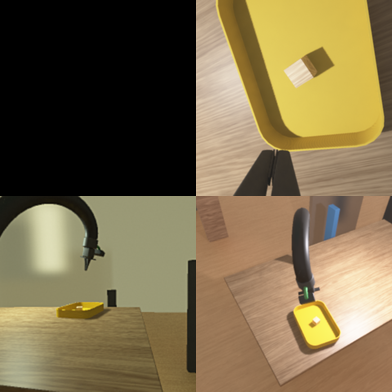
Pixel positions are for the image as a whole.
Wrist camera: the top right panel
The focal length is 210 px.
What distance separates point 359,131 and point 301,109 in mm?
93

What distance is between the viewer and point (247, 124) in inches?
14.91

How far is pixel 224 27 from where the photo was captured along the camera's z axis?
28.3 cm

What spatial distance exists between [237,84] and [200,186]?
0.911 ft

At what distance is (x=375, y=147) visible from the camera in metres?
0.325

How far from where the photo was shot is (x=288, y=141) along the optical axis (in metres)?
0.349

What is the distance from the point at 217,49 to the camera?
0.341 metres

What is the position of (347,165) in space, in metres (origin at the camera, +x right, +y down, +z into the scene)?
(0.088, 0.110, 0.351)

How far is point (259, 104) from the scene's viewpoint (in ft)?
1.107

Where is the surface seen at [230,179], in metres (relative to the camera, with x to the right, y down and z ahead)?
(-0.130, 0.167, 0.443)

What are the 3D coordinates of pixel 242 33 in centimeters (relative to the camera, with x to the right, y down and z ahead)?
(-7.5, -9.5, 31.6)

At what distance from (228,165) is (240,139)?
7.5 centimetres

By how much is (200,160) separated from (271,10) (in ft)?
1.104

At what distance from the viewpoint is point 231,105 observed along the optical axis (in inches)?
14.73

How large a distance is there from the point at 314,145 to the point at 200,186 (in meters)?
0.317

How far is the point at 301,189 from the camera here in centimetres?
39.9

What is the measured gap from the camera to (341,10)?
0.267 meters
